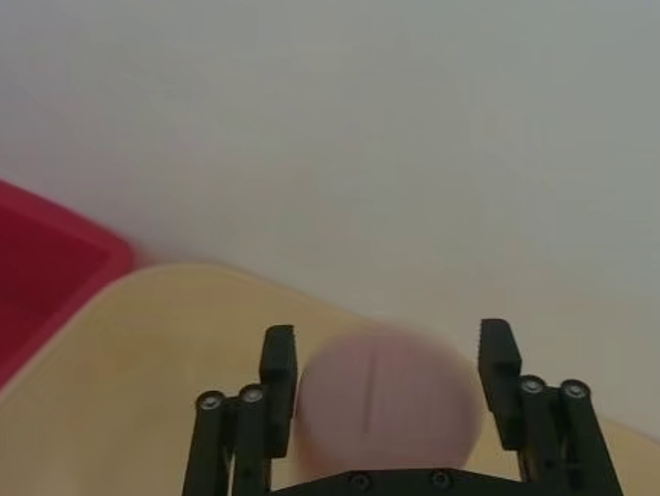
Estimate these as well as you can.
So is the spot located at [381, 400] further from the camera than 25 cm, would you say?
Answer: no
Estimate the real-world distance between the spot at [642, 58] and the spot located at [381, 400].
Answer: Somewhere around 14 cm.
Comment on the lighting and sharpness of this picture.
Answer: Dim and hazy, with some blur
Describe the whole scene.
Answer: A black two-fingered gripper is at the bottom of the view, with a blurry, round pinkish object between its fingers. Below them is a pale yellow, tray-like surface with a rounded corner, and part of a red container shows at the left. The rest of the background is a plain, pale grey surface.
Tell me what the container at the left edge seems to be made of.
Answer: It looks like it's made of plastic.
